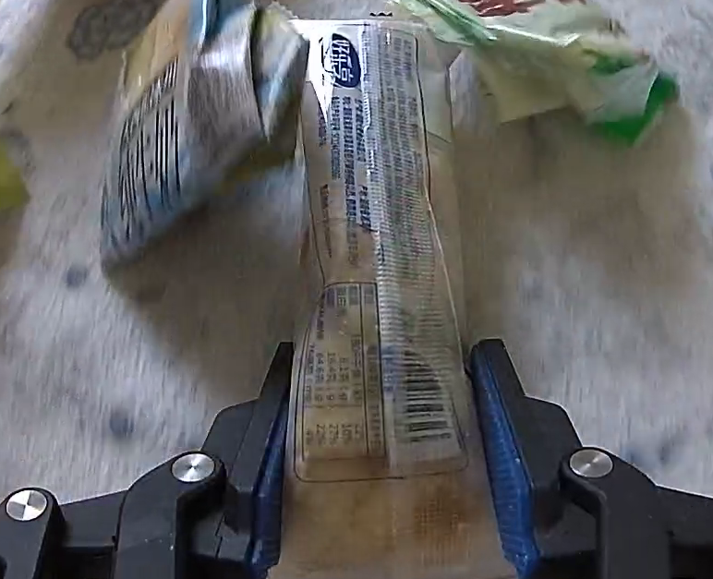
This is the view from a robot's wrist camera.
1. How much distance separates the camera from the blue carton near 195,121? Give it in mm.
100
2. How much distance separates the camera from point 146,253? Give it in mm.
143
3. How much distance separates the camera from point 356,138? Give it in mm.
102
